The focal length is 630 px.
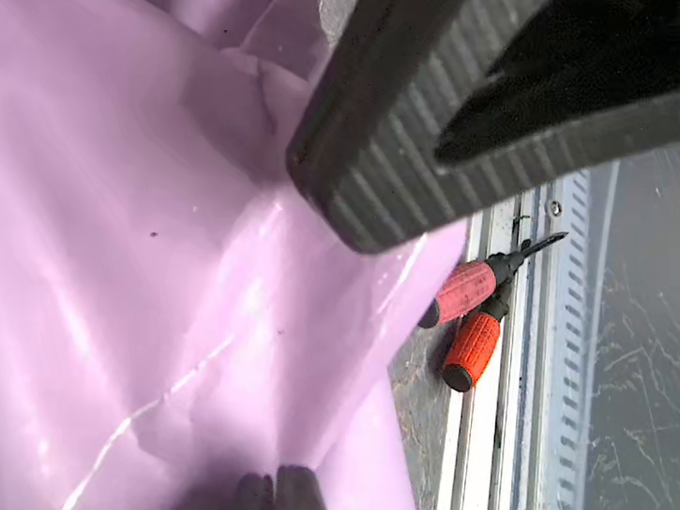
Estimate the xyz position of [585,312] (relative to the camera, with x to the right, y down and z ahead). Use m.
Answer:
(0.161, 0.032, 0.451)

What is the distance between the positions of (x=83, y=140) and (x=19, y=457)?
0.037 m

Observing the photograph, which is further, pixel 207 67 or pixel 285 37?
pixel 285 37

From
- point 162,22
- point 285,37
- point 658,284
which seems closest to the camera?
point 162,22

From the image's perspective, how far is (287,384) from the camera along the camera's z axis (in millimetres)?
97

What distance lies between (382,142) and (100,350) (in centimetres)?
4.4

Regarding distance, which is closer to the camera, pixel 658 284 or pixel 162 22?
pixel 162 22

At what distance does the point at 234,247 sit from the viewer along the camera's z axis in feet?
0.289

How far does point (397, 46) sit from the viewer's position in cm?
7.2

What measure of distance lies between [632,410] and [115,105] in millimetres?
473

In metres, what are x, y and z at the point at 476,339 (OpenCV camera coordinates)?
(0.067, 0.037, 0.339)

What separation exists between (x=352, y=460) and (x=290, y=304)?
0.027m

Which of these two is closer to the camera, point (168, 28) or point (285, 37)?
point (168, 28)

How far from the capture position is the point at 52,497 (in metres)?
0.080

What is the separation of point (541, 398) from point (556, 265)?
0.083m

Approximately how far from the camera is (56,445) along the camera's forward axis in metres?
0.080

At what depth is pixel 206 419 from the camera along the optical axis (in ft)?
0.297

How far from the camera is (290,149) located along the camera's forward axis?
0.080 meters

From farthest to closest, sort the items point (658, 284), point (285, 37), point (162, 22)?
1. point (658, 284)
2. point (285, 37)
3. point (162, 22)

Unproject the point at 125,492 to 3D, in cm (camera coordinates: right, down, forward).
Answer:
(-2.9, 2.9, 8.5)

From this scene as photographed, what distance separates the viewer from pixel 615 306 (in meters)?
0.482

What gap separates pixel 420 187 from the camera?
0.265 feet

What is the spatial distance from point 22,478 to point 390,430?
59 mm
